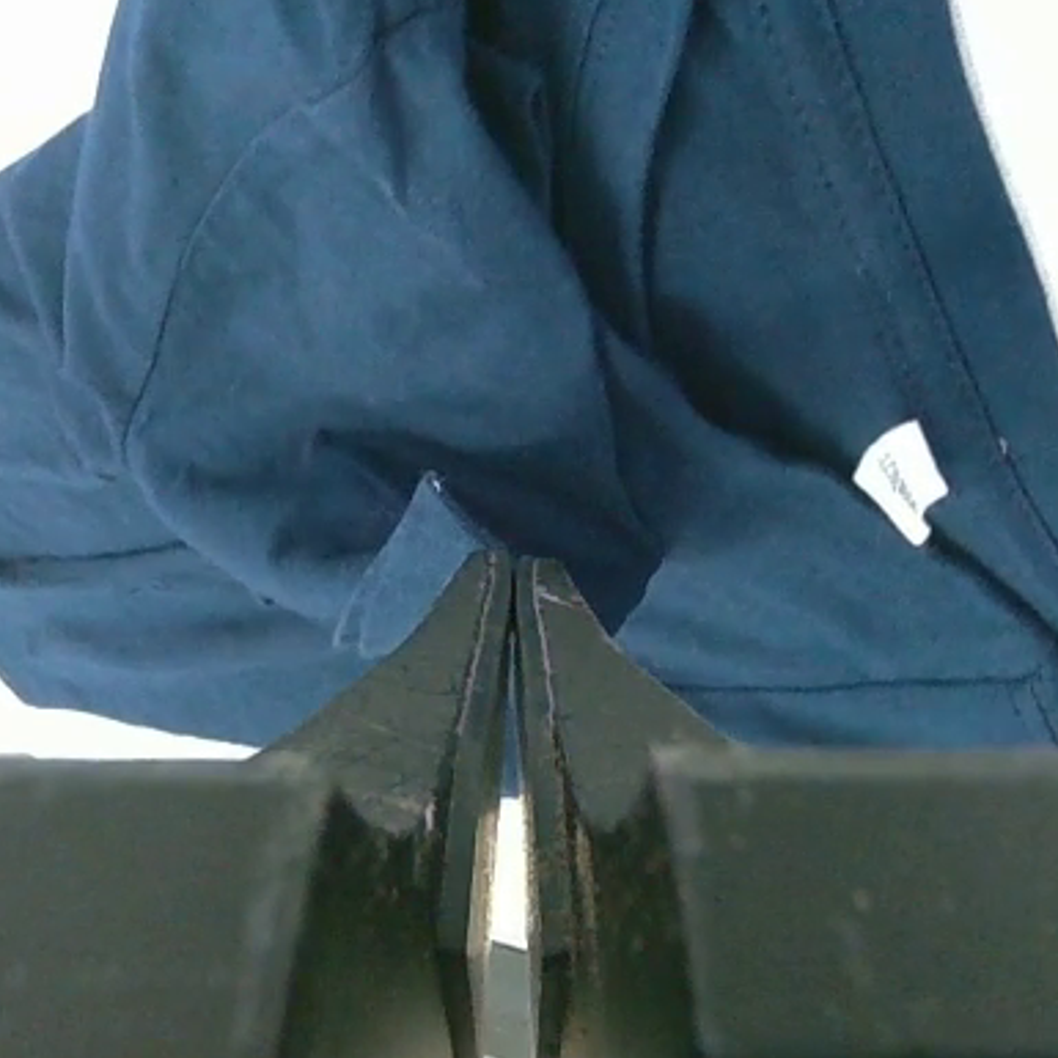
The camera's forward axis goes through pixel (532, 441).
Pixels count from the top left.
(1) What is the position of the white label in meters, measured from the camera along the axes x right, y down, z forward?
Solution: (0.058, 0.006, 0.171)
